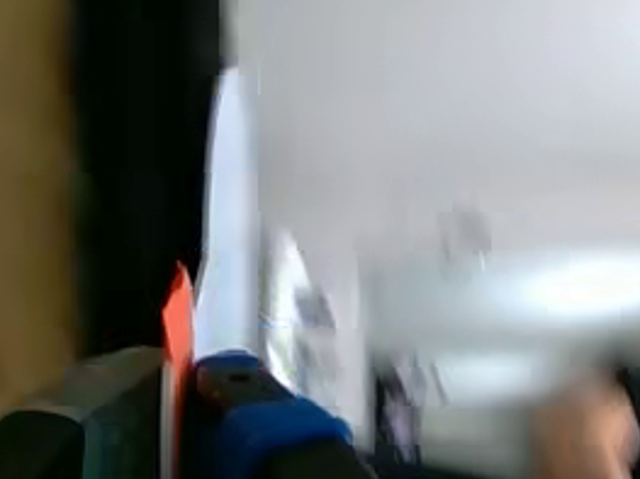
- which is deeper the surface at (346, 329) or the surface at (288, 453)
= surface at (346, 329)
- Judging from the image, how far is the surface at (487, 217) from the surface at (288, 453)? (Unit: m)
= 2.53
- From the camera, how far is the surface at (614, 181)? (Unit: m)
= 2.58
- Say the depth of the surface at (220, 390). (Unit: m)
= 0.11
